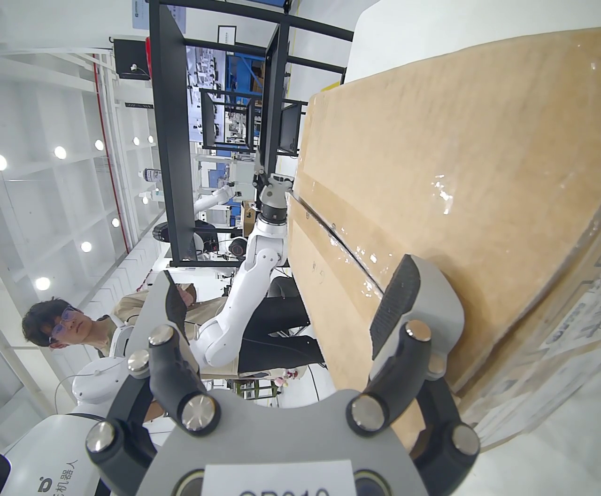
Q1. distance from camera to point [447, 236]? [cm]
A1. 9.1 cm.

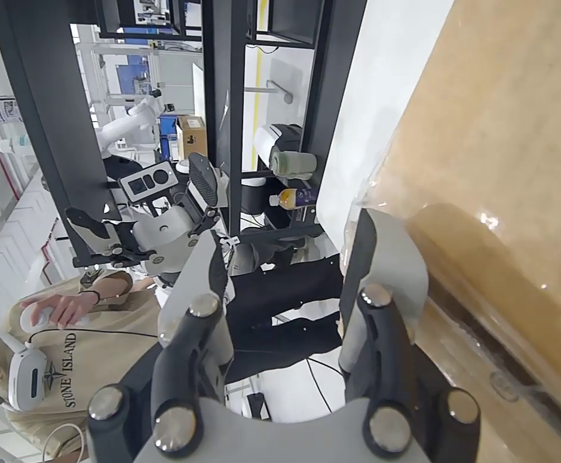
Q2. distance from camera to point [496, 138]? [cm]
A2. 9.2 cm.

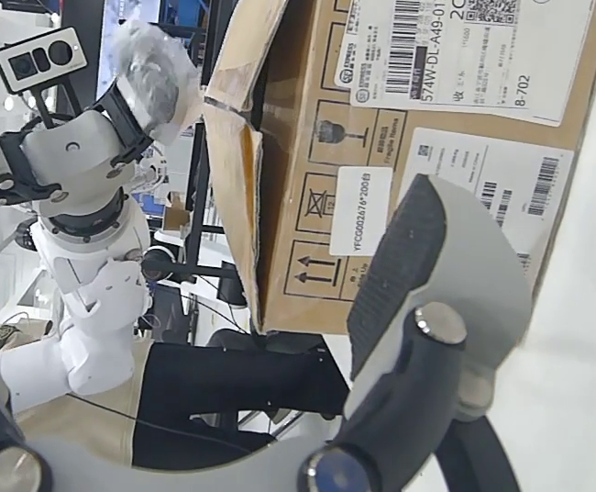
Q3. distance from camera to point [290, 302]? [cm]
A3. 26.6 cm.

